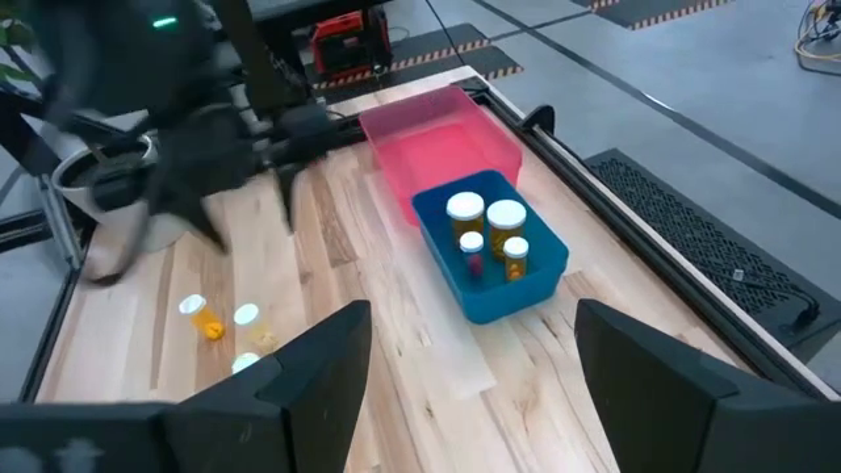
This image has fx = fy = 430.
### To get my fingers lined up with the white cap at (506, 210), which way and how far do I move sideways?
(1) 86 millimeters to the right (2) 86 millimeters to the left
(1)

### What's the along-axis gap between the gripper tips and the white cap at (506, 210)?
(1) 85 millimeters (2) 397 millimeters (3) 39 millimeters (4) 184 millimeters
(2)

### Check: the blue bin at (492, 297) lies to the left of the end effector?
(1) Yes (2) No
(2)

### Tell me how much farther the gripper must advance to line up with the blue bin.
(1) 664 millimeters (2) 307 millimeters (3) 142 millimeters
(2)

